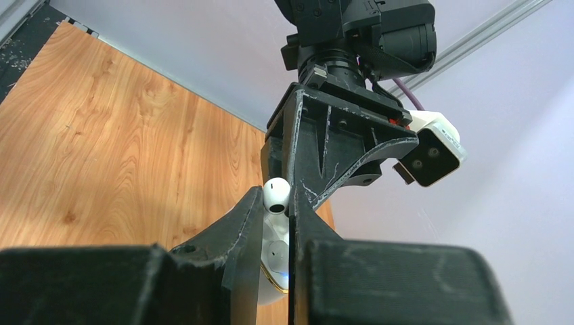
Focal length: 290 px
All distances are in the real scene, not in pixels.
- Distance (the point at x=309, y=214, the point at x=109, y=106): 0.495 m.
- distance camera to the point at x=109, y=106: 0.482 m.
- the point at x=107, y=183 to the point at x=184, y=297 straight line: 0.441 m.
- distance the point at x=424, y=179 to the point at x=409, y=212: 0.454 m.
- depth to the point at x=424, y=179: 0.250 m.
